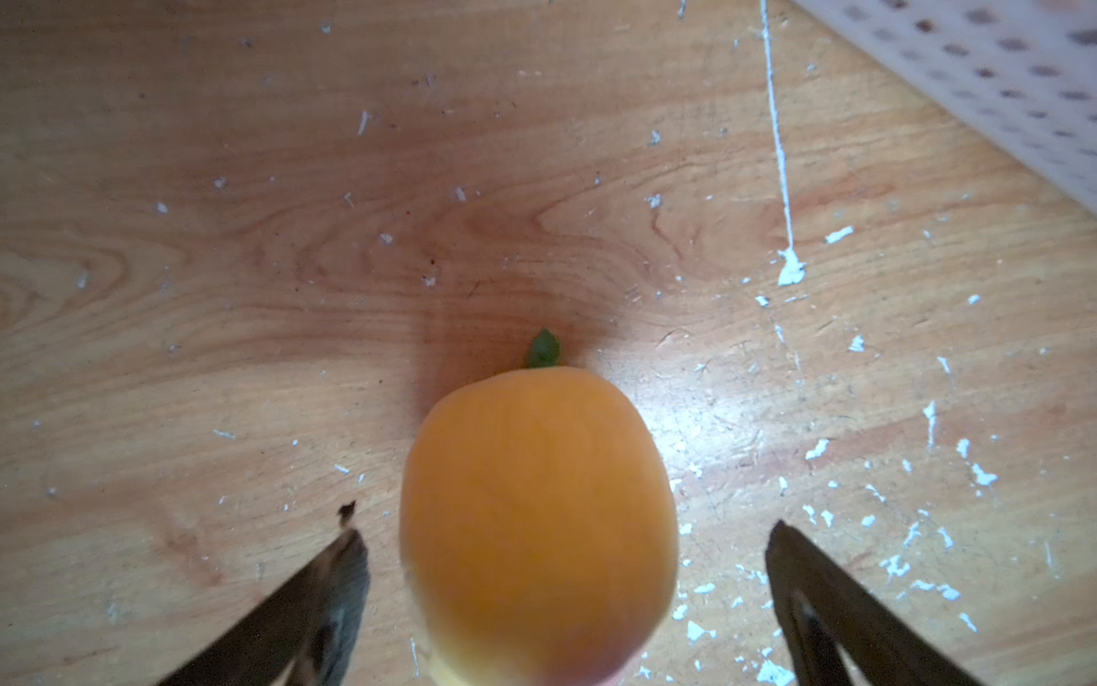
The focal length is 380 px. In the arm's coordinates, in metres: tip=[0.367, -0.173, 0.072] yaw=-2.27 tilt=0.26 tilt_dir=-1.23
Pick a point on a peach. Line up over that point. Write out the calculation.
Peach: pixel (536, 522)
Spot straight below the gripper: (555, 549)
Offset right in the image ≈ -0.006 m
Offset up in the image ≈ 0.020 m
Image right, in the arm's axes = (cos(yaw), sin(yaw)) = (cos(-2.27), sin(-2.27)) = (-0.644, -0.765)
Image up, in the arm's axes = (-sin(yaw), cos(yaw)) = (0.765, -0.644)
Move = offset right × image right + offset up × image up = -0.006 × (-0.644, -0.765) + 0.020 × (0.765, -0.644) = (0.019, -0.008) m
New position = tip + move = (0.367, -0.173) + (0.019, -0.008) = (0.386, -0.181) m
Distance to move = √(0.019² + (-0.008)²) = 0.021 m
Lined up to begin with (within 0.02 m)? 0.021 ≥ 0.02, so no
